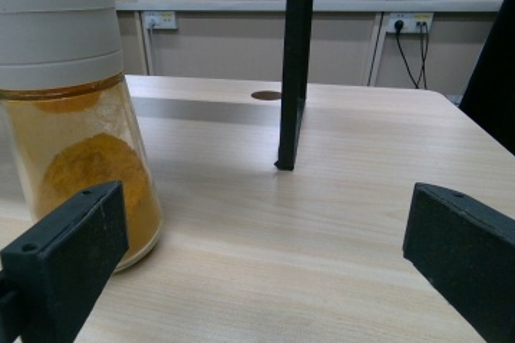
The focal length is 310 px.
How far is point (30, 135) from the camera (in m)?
0.149
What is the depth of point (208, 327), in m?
0.161
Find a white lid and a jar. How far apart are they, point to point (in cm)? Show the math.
White lid: at (43, 43), depth ≈ 13.0 cm
Jar: at (50, 63), depth ≈ 13.5 cm
Offset across the image ≈ 0.7 cm
Depth offset = 13.5 - 13.0 = 0.5 cm
Straight-line distance = √(offset across the image² + depth offset²) = √(0.7² + 0.5²) = 0.9 cm
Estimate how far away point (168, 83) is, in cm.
57.5
